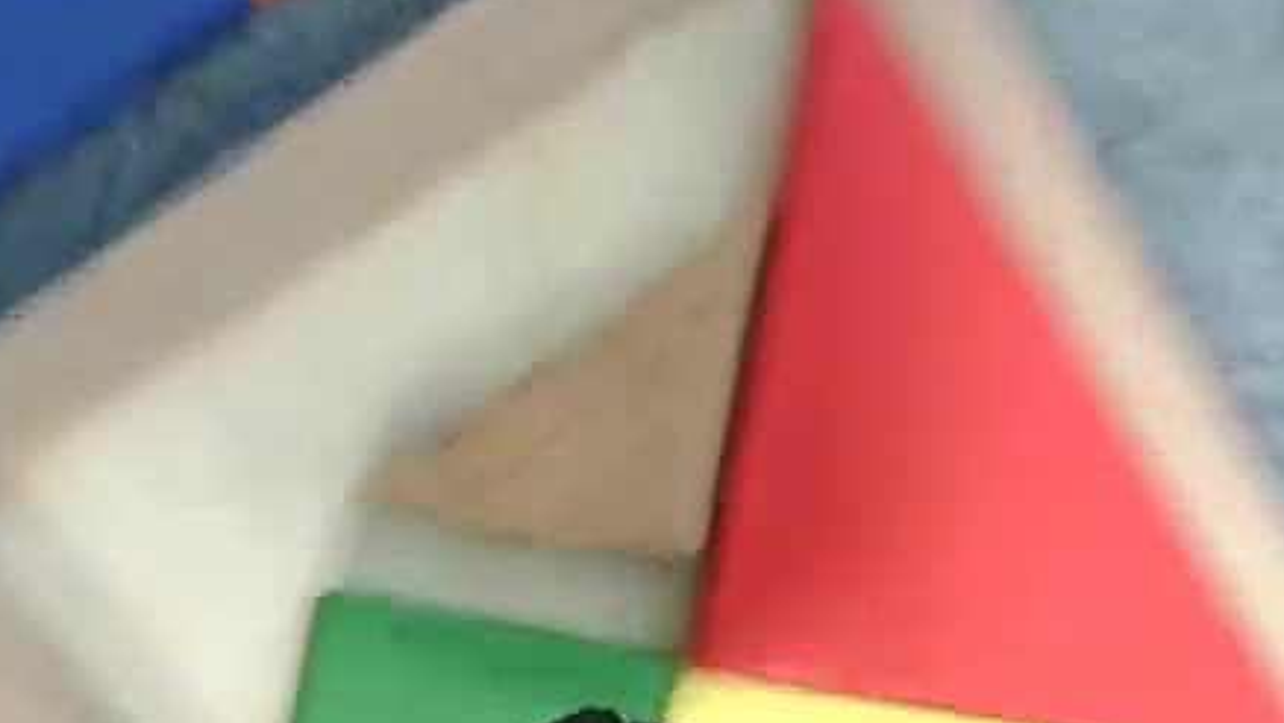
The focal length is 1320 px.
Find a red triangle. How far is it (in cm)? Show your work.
Pixel: (944, 533)
Edge pixels: (702, 586), (1076, 364)
Size in pixels = √((1076 − 702)² + (586 − 364)²) = 435 px
True size ≈ 4.4 cm
Depth = focal length × true size ÷ size in pixels = 1320 × 4.4 ÷ 435 = 13.4 cm
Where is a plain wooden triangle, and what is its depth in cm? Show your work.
Pixel: (592, 457)
Edge pixels: (569, 349), (703, 535)
Size in pixels = √((703 − 569)² + (535 − 349)²) = 229 px
True size ≈ 2.3 cm
Depth = focal length × true size ÷ size in pixels = 1320 × 2.3 ÷ 229 = 13.3 cm
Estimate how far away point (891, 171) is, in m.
0.129
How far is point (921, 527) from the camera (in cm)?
13.4
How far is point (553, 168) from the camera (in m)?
0.131
